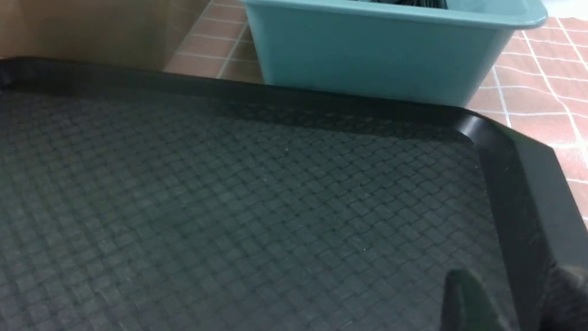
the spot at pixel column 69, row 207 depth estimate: 12 in
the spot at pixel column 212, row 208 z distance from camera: 12 in
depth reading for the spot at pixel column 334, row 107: 16 in
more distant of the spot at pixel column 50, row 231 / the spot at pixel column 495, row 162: The spot at pixel column 495, row 162
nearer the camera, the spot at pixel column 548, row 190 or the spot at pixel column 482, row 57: The spot at pixel column 548, row 190
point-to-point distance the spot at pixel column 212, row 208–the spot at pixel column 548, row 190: 8 in
